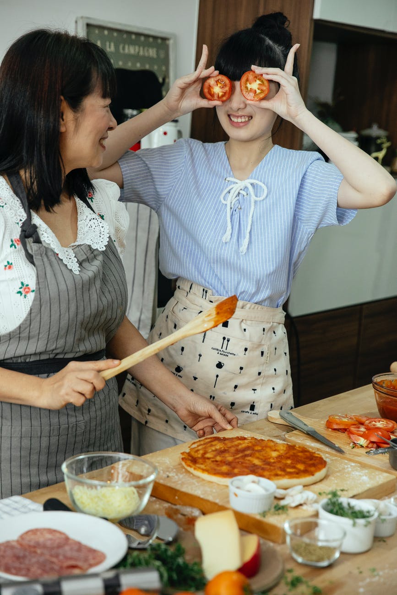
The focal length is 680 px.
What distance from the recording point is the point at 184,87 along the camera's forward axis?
74.4 inches

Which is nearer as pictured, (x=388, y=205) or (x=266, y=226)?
(x=266, y=226)

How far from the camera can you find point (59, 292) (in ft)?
4.42

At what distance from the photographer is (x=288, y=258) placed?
1.80m

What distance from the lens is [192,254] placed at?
6.00 ft

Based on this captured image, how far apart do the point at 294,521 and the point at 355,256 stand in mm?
2798

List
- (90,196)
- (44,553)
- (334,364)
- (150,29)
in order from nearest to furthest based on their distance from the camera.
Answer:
(44,553) → (90,196) → (150,29) → (334,364)

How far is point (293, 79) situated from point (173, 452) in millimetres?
1010

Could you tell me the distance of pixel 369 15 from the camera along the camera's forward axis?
308cm

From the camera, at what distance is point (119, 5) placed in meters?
2.71

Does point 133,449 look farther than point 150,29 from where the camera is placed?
No

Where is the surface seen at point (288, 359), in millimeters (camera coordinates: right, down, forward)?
(249, 171, 1865)

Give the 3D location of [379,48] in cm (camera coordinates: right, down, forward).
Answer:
(97, -133, 362)

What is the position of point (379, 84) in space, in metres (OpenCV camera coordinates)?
(1.00, -1.17, 3.72)

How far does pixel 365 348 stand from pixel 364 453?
8.39 feet

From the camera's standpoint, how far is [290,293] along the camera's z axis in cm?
334

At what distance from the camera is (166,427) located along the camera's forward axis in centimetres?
180

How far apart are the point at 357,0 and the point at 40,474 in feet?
8.31

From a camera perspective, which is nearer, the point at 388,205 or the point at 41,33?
the point at 41,33

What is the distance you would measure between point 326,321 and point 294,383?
0.37 m

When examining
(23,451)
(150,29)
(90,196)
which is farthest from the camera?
(150,29)

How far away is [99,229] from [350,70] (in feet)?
8.80

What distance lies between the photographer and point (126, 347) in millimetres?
1633
